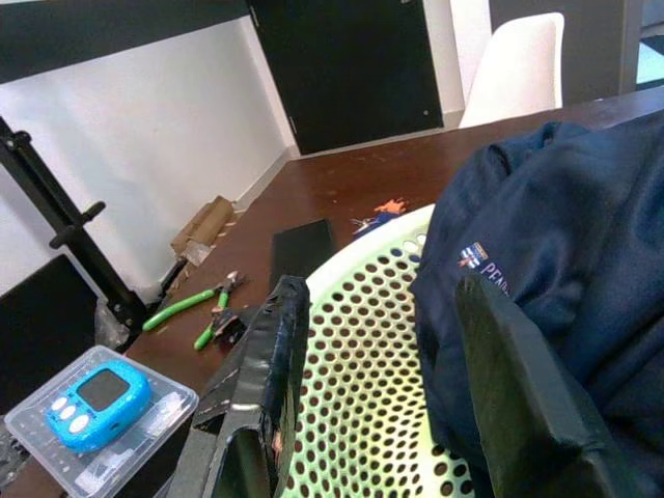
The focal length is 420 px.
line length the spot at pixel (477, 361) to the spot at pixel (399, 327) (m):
0.210
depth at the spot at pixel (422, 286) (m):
0.278
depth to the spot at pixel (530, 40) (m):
1.046
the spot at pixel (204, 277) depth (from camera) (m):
0.530
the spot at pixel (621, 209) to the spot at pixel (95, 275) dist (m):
1.321
